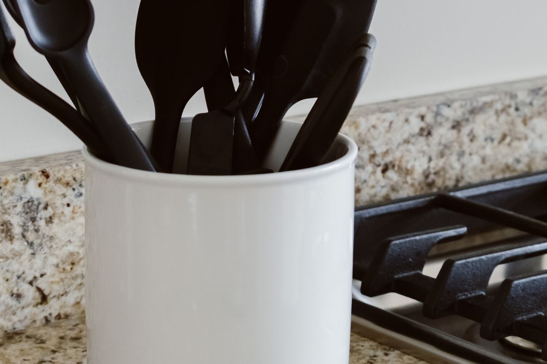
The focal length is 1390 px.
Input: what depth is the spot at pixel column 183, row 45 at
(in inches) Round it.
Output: 29 in
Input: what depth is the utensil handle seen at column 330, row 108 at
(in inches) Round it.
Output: 27 in
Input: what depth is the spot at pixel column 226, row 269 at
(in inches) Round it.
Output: 27 in
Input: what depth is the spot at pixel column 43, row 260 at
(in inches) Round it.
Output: 35 in
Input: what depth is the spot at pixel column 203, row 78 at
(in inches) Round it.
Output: 29 in
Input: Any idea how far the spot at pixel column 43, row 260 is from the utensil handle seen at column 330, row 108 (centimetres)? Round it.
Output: 29 cm
